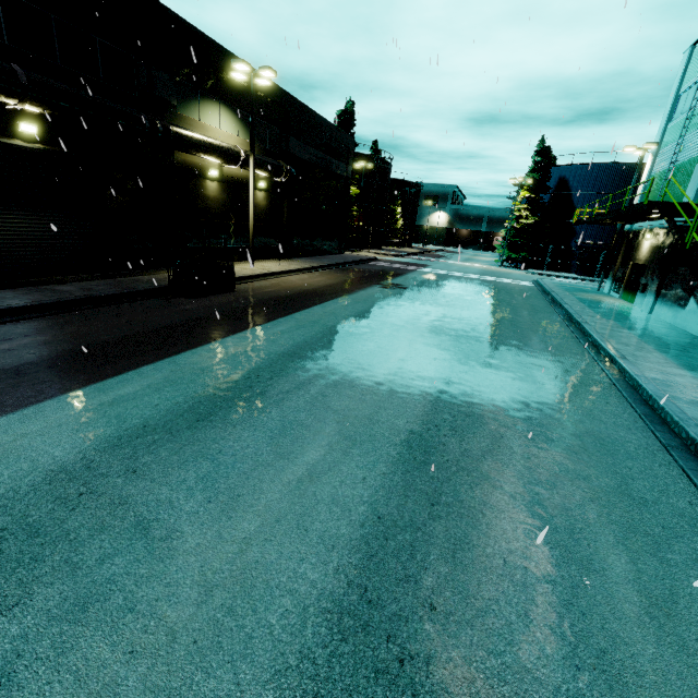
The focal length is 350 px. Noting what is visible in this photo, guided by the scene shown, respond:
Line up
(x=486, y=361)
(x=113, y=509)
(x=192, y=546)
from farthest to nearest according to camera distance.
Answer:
1. (x=486, y=361)
2. (x=113, y=509)
3. (x=192, y=546)

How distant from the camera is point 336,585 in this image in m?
3.26

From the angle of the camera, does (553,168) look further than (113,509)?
Yes

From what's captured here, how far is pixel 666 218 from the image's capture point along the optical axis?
520 inches

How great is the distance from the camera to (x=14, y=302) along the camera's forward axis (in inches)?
382

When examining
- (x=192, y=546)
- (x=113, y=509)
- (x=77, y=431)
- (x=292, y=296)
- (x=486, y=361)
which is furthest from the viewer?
(x=292, y=296)

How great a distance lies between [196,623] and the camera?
284 cm

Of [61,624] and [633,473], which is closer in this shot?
[61,624]

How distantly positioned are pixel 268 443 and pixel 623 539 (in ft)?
15.2

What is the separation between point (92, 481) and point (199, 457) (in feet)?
3.89

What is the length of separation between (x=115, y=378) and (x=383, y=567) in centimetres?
596

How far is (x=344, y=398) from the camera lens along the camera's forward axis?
22.2 ft

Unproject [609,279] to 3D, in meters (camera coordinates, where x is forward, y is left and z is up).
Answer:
(25.88, -19.28, 5.13)

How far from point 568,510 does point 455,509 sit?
4.98 feet

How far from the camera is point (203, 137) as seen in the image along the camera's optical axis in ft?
54.7

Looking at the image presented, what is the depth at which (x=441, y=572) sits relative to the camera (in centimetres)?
349

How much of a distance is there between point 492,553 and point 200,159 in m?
21.3

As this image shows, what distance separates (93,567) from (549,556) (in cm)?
455

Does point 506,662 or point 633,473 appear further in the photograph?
point 633,473

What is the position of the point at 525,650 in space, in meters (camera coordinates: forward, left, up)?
(2.89, -1.46, -2.49)

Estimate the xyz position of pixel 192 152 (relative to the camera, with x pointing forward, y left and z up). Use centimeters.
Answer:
(1650, 740, 931)

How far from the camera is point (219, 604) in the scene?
9.83 feet

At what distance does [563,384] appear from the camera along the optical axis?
8.58 m
